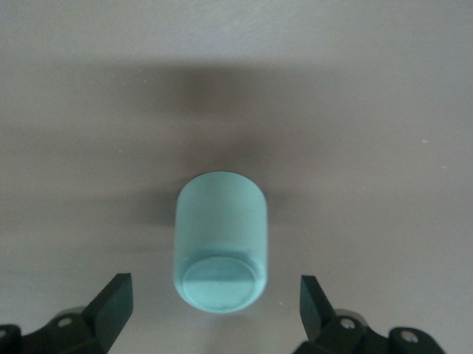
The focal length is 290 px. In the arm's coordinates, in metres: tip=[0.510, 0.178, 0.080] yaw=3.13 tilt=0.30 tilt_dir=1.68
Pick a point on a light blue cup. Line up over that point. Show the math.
Light blue cup: pixel (220, 240)
Where the gripper would land: (219, 277)
Gap right in the picture ≈ 0.002 m
Gap up in the picture ≈ 0.023 m
Picture right, in the arm's axes = (cos(yaw), sin(yaw)) = (cos(3.13), sin(3.13)) = (-1.000, 0.012)
Picture up, in the arm's axes = (-sin(yaw), cos(yaw)) = (-0.012, -1.000)
Move = gap right * picture right + gap up * picture up = 0.002 * (-1.000, 0.012) + 0.023 * (-0.012, -1.000) = (-0.002, -0.023) m
Target = tip + move = (0.510, 0.178) + (-0.002, -0.023) = (0.508, 0.155) m
Distance to move = sqrt((-0.002)^2 + (-0.023)^2) = 0.023 m
Lined up to begin with (within 0.02 m)? 0.023 >= 0.02, so no
